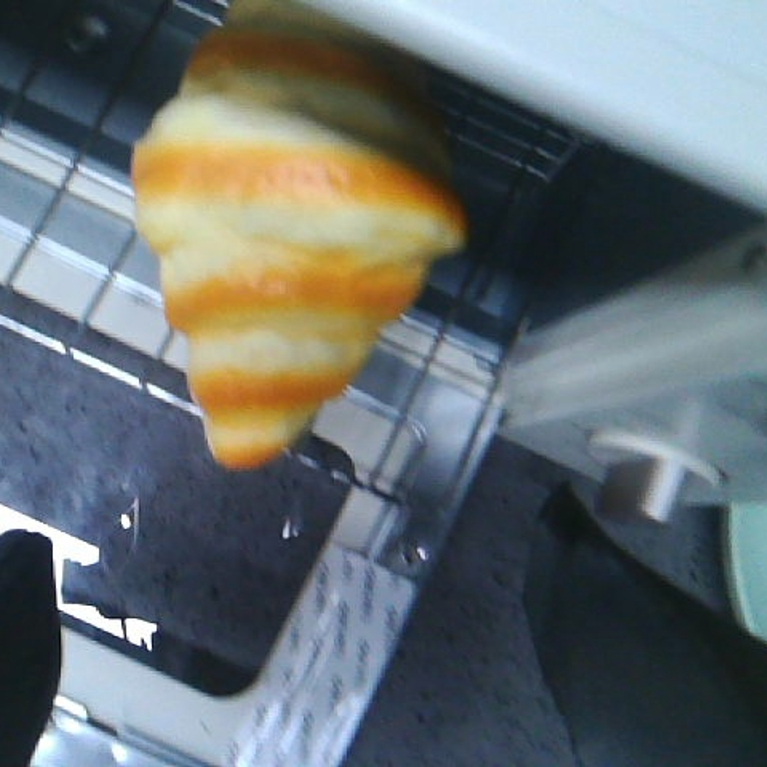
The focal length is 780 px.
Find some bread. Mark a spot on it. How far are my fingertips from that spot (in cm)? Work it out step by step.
Where the fingertips would meet: at (293, 580), depth ≈ 11.7 cm
Bread: at (298, 208), depth ≈ 17.5 cm
Forward = object depth - fingertip depth = 17.5 - 11.7 = 5.8 cm
Right of the fingertips ≈ 0.3 cm
Down from the fingertips ≈ -6.7 cm
Straight-line distance = sqrt(forward^2 + right^2 + down^2) = sqrt(5.8^2 + 0.3^2 + (-6.7)^2) = 8.9 cm
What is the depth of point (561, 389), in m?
0.212
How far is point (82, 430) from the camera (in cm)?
27.7
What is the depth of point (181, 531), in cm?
27.3
